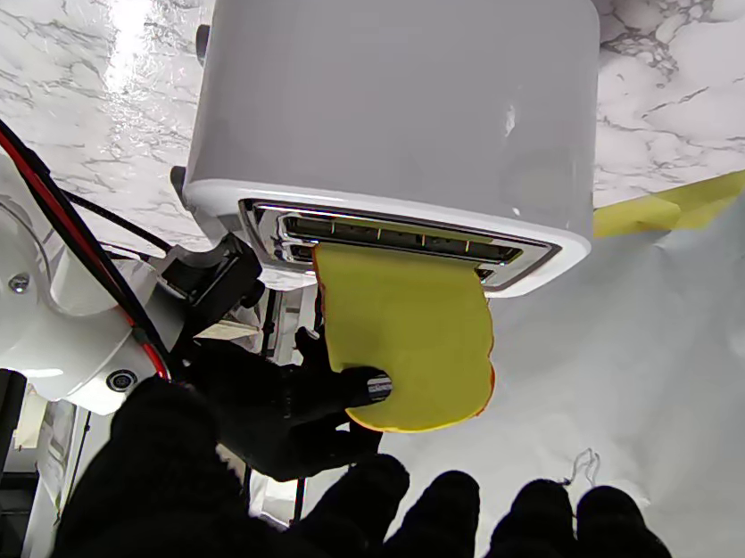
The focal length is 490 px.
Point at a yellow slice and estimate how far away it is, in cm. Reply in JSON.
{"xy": [405, 301], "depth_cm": 29.5}
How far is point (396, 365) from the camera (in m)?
0.295
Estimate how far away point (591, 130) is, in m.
0.267
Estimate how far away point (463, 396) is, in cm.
29.6
